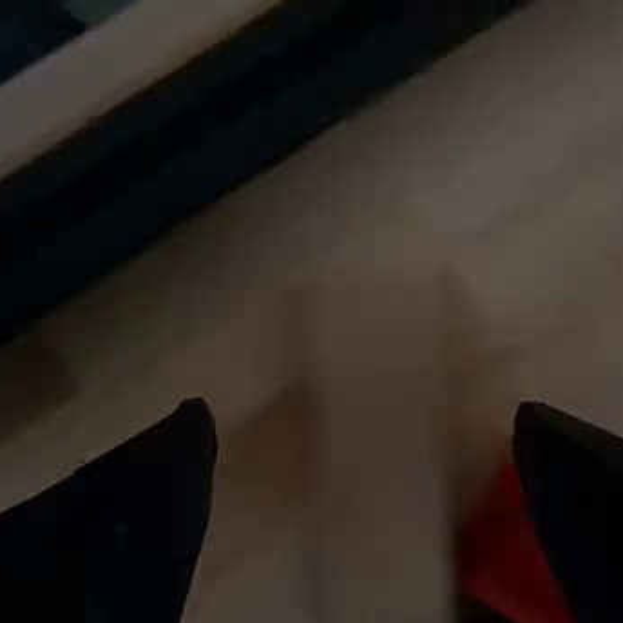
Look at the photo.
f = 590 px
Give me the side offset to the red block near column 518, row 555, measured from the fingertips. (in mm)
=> Right: 31 millimetres.
